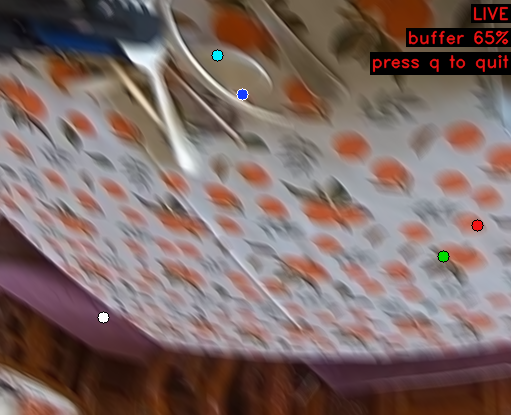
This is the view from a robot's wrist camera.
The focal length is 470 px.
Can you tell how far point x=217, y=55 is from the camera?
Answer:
approximately 246 millimetres
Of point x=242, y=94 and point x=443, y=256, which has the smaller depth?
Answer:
point x=242, y=94
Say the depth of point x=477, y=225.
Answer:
approximately 333 millimetres
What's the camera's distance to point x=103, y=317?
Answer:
approximately 1043 millimetres
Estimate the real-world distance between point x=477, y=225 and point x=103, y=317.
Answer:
approximately 917 millimetres
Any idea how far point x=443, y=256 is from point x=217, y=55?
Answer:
approximately 256 millimetres
